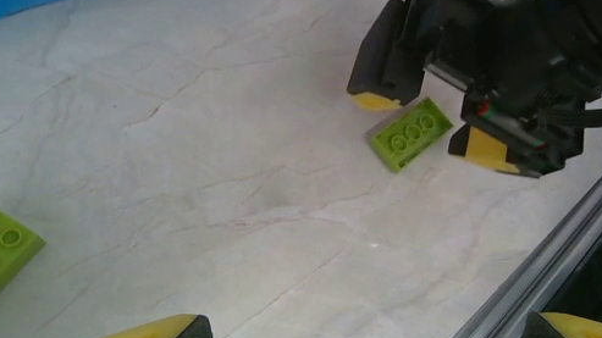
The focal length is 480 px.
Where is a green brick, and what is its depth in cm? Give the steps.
Pixel: (418, 129)
Edge pixels: (398, 119), (423, 149)
Span in pixels = √((423 - 398)² + (149 - 119)²) = 39 px
Actual span ≈ 2.9 cm
Distance = focal length × actual span / span in pixels = 480 × 2.9 / 39 = 35.7 cm
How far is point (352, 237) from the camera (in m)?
0.32
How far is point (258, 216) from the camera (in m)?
0.31
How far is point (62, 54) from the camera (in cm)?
30.0
